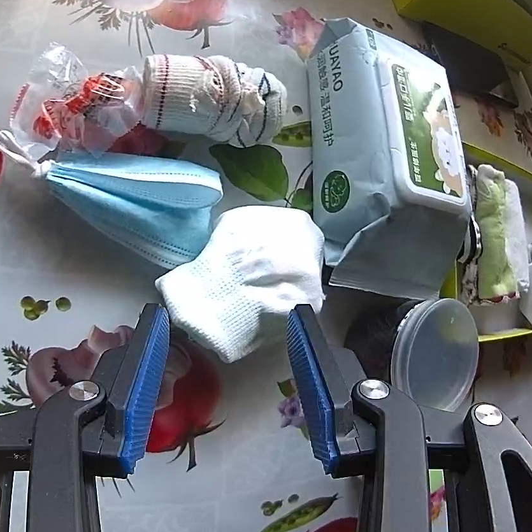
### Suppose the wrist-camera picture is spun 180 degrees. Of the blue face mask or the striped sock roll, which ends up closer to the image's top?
The blue face mask

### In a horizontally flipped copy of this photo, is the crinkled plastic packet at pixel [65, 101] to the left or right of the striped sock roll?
Right

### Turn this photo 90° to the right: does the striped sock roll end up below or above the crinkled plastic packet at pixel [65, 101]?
Below

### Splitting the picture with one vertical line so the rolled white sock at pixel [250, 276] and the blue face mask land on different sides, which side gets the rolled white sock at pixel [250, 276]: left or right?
Right

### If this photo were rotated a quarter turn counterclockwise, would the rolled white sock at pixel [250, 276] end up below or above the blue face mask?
Above

